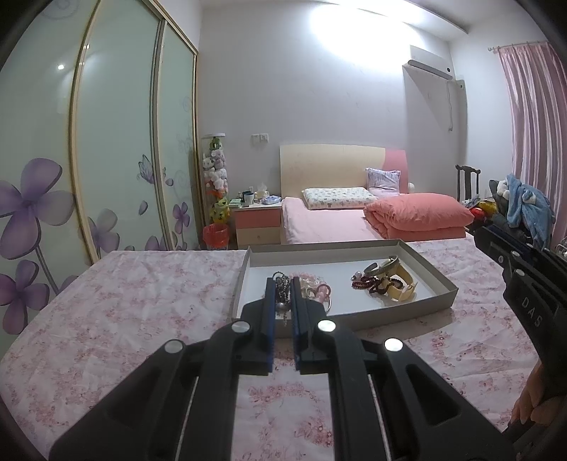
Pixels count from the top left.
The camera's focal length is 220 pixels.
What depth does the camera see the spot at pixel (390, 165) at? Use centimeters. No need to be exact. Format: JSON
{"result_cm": 217}

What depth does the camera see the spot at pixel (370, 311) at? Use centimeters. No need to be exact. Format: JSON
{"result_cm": 23}

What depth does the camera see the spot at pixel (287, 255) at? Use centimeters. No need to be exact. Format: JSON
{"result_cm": 43}

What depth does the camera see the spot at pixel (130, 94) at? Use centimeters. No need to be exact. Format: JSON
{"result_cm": 89}

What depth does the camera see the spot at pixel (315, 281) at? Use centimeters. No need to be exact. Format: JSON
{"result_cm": 34}

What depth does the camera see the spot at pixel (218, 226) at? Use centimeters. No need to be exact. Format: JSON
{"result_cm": 209}

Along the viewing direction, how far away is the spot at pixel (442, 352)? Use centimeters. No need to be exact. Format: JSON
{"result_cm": 18}

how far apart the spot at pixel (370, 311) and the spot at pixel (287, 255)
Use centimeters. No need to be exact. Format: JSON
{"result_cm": 22}

